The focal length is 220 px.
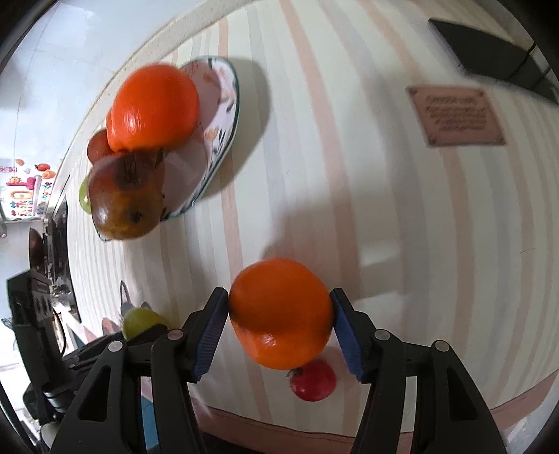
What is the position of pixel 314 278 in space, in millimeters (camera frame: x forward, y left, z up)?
(102, -18, -20)

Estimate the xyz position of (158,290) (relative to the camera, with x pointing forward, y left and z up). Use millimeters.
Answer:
(200, 127, -57)

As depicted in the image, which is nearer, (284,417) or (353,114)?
(353,114)

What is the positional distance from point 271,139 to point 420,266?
0.423 feet

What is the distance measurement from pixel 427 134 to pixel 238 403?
10.85 inches

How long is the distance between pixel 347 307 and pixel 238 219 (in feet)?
0.32

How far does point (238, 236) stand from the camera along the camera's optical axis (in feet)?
0.51

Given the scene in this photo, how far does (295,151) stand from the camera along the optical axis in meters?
0.14

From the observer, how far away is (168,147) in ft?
0.47

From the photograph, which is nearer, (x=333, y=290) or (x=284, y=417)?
(x=333, y=290)

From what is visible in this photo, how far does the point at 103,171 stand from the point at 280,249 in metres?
0.13

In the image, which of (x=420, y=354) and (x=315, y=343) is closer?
(x=420, y=354)

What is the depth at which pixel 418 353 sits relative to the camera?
63 millimetres

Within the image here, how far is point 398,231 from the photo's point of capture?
113 mm

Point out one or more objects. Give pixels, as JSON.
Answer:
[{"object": "dark phone", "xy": [489, 59]}, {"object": "brown plaque", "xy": [454, 115]}]

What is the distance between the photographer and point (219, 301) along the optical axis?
100 millimetres

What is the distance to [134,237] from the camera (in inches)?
5.00

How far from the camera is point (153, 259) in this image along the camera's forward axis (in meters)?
0.20
